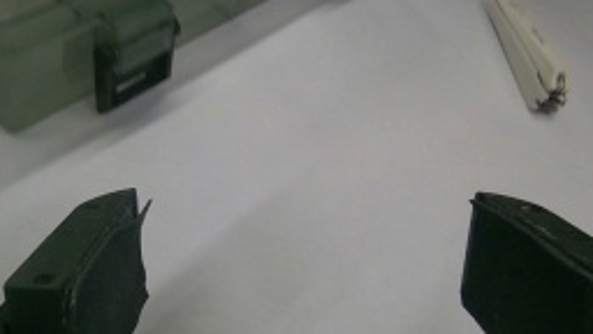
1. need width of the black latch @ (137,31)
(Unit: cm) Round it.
3 cm
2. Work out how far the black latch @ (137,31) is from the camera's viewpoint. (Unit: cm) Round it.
13 cm
